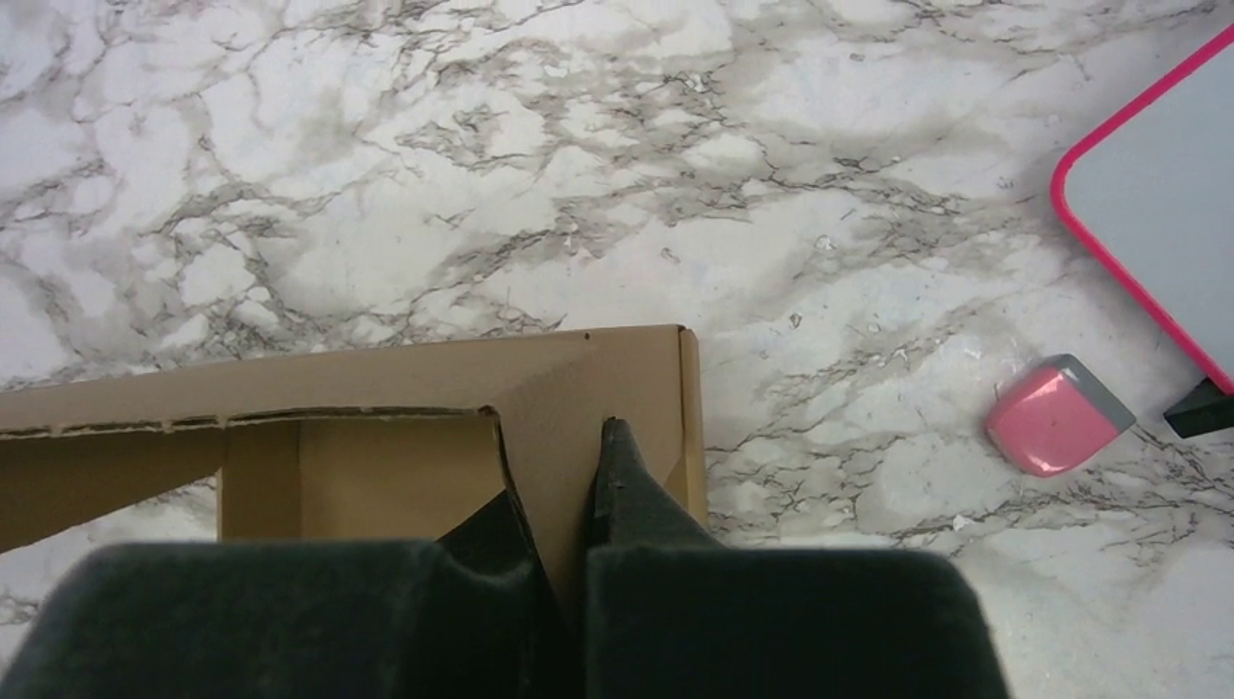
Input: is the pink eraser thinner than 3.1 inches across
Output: yes
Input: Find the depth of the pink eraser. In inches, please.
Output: 11.8 inches
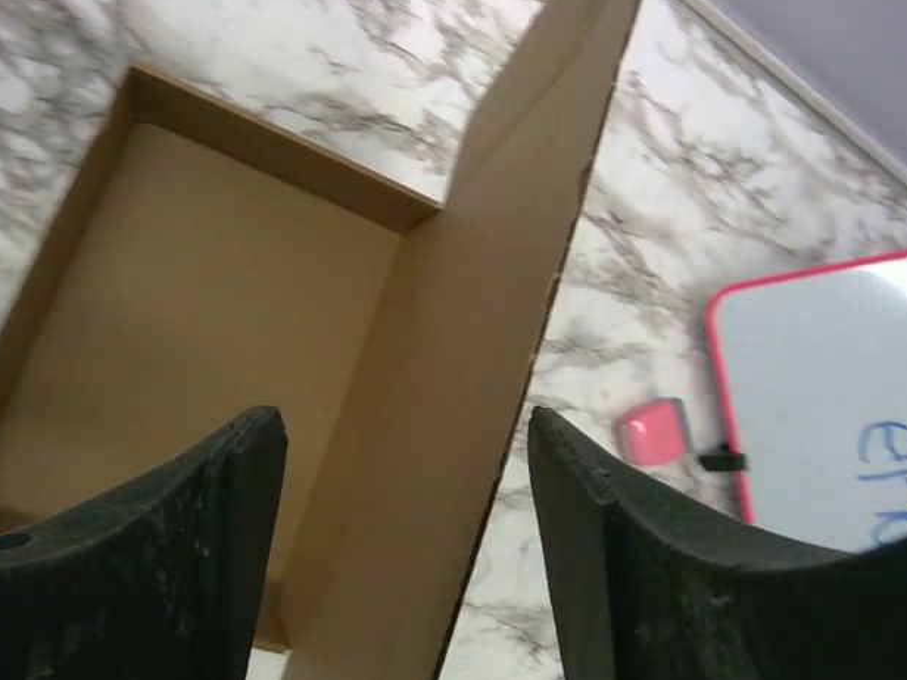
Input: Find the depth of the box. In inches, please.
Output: 15.5 inches
